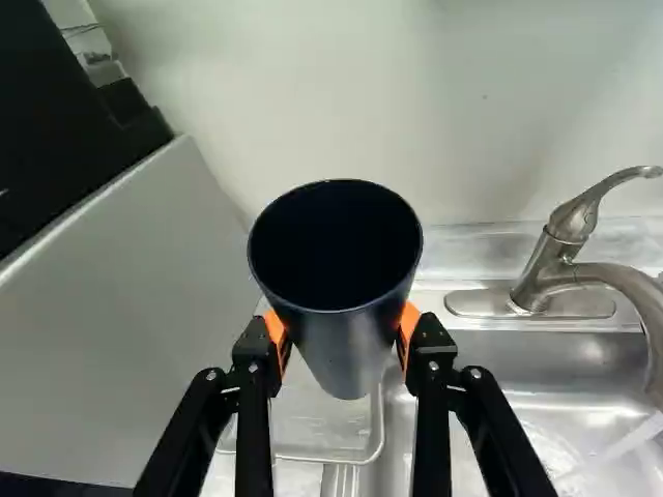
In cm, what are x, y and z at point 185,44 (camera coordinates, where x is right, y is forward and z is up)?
(-19.8, 31.0, 27.5)

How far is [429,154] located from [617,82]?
8.93 inches

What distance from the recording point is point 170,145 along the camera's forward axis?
0.970 ft

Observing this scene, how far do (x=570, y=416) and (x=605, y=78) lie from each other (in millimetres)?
569

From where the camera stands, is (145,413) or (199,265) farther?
(199,265)

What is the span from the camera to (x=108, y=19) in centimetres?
29.5

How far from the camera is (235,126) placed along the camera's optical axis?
14.92 inches

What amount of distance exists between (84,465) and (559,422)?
27.74 inches

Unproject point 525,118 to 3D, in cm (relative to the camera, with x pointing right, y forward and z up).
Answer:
(24.4, 32.2, 18.5)

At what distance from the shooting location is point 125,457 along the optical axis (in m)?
0.23

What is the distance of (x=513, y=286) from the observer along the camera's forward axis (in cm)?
42.2

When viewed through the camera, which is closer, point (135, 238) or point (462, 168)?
point (135, 238)

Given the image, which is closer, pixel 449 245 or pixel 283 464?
pixel 283 464

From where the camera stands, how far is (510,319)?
40.6 cm

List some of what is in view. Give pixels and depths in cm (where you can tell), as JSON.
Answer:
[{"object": "pale wall", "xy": [342, 93], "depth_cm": 33.0}, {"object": "dark cup", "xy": [340, 342]}, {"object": "faucet", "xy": [546, 272], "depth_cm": 33.7}, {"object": "sink", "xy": [491, 356], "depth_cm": 44.9}, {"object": "metal tray", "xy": [311, 432], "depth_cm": 33.8}]

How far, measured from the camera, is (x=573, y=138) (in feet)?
1.08

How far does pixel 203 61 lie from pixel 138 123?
5.10 inches

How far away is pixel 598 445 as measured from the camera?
1.406 feet
